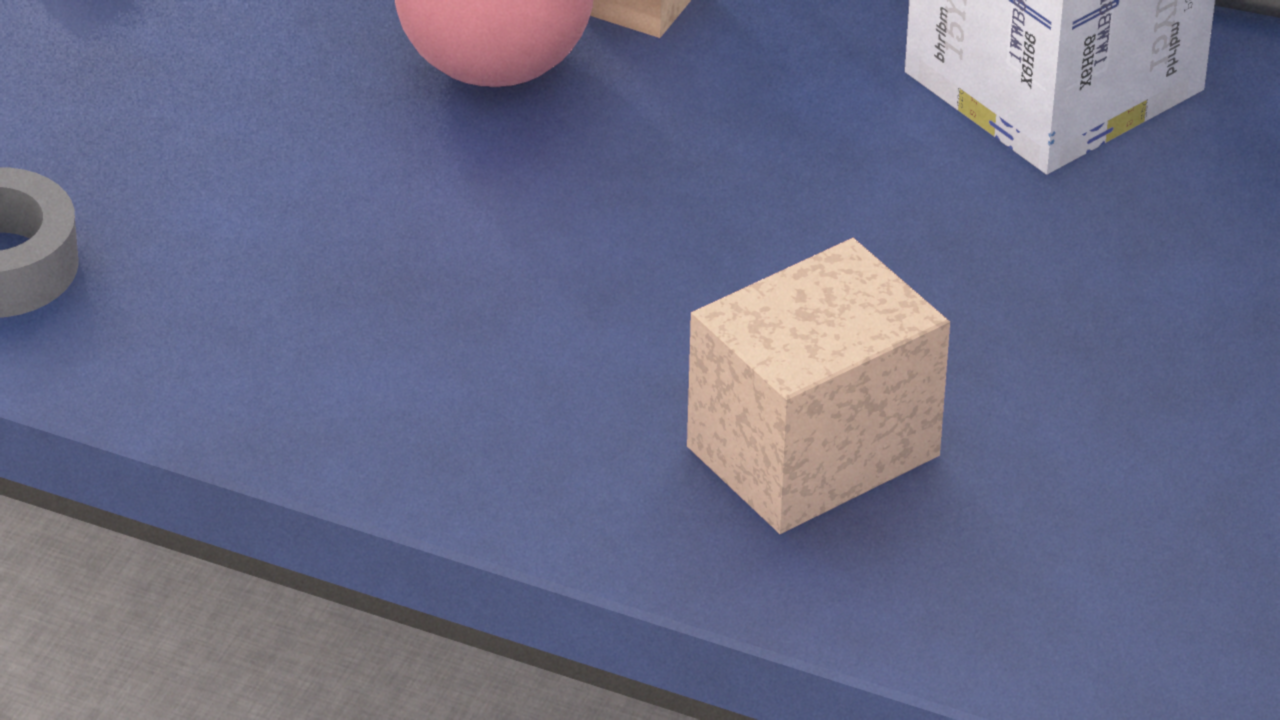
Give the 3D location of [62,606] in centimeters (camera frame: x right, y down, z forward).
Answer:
(-31.2, 13.3, 256.2)

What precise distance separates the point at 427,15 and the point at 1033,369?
0.234 metres

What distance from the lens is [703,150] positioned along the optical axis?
1.563m

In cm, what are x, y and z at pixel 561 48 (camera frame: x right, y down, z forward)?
(-2.6, -10.3, 156.2)

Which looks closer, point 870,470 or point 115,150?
point 870,470

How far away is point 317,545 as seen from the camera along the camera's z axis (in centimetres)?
144.0

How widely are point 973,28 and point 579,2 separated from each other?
0.130 meters

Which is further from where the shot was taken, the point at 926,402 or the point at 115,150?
the point at 115,150

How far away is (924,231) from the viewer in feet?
5.032

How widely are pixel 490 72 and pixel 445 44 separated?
0.018m

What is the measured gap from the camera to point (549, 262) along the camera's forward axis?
1519mm

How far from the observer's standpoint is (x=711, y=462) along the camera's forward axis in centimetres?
144.5

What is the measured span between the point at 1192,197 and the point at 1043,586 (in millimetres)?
192

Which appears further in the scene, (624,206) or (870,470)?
(624,206)

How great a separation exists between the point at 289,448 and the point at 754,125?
217 mm

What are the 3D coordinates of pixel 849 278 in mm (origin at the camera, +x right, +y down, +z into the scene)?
(63, -25, 1430)

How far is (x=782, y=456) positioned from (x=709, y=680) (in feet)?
0.229

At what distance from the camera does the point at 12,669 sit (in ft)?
8.288

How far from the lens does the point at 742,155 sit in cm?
156.2

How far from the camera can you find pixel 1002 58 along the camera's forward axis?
5.076 ft

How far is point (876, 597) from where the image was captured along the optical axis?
140.7 cm
